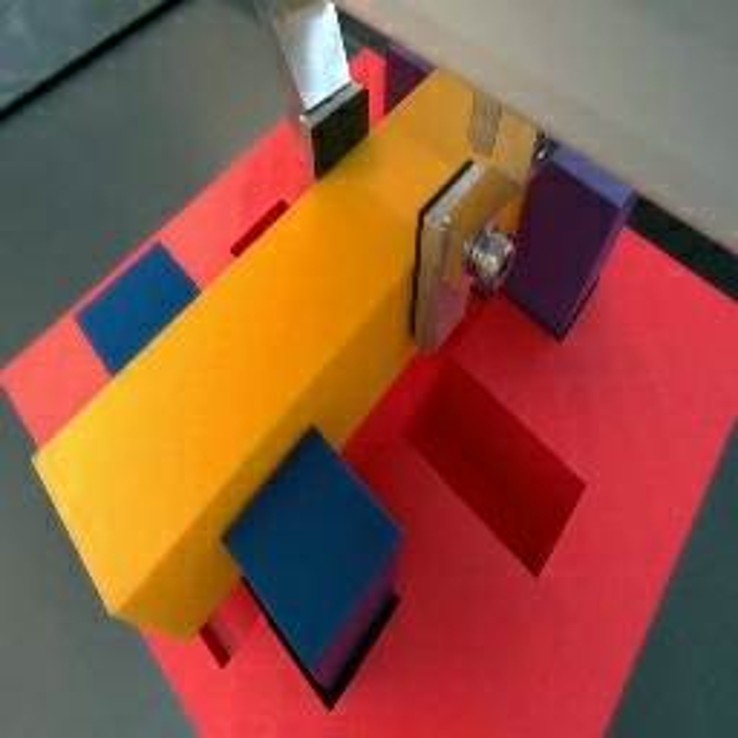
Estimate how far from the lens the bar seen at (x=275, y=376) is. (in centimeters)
10.5 centimeters
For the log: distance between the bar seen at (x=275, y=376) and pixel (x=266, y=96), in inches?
11.2 inches
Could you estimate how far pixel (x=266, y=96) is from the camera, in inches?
13.3 inches
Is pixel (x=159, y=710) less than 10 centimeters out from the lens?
No
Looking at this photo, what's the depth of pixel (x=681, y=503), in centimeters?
15.8 centimeters
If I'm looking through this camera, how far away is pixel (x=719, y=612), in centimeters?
19.5 centimeters
